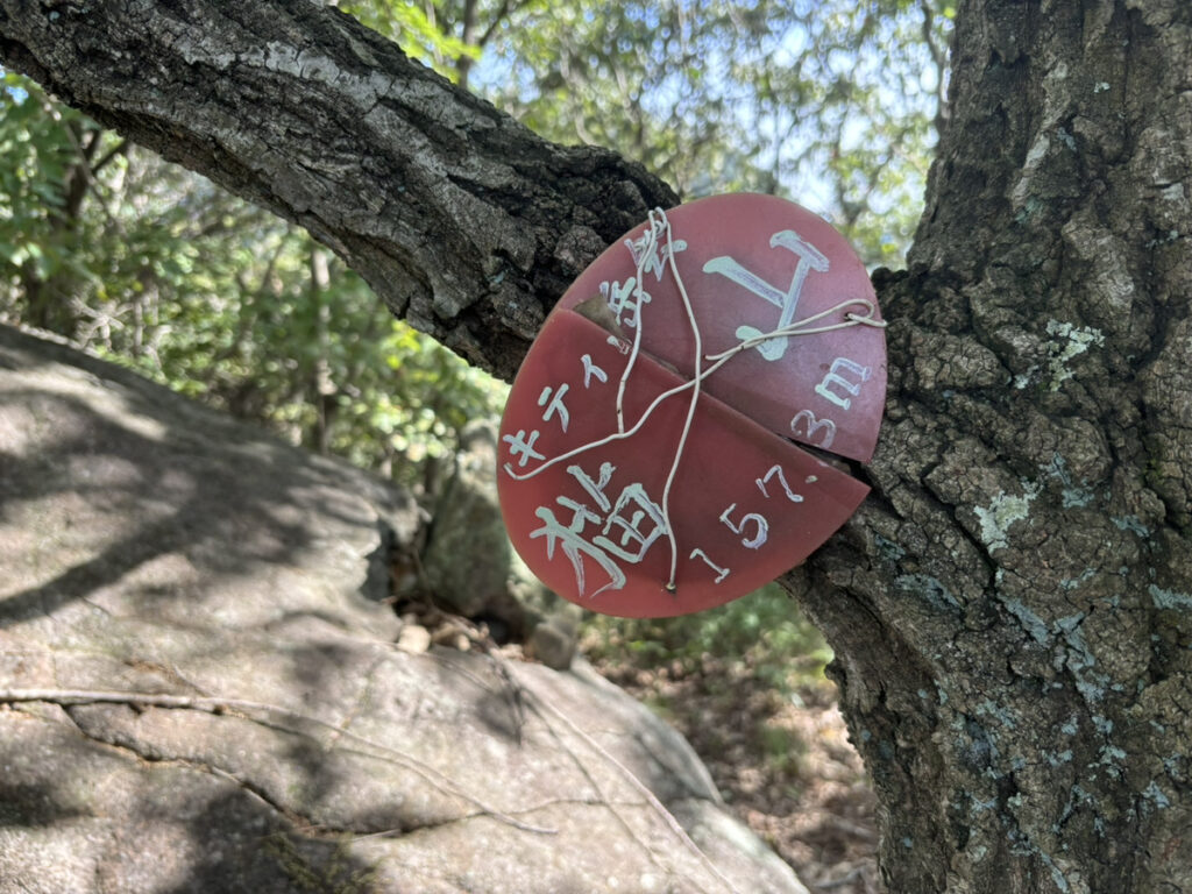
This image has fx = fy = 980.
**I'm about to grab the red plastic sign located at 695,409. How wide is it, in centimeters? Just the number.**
17

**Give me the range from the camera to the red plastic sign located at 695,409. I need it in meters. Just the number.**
0.36

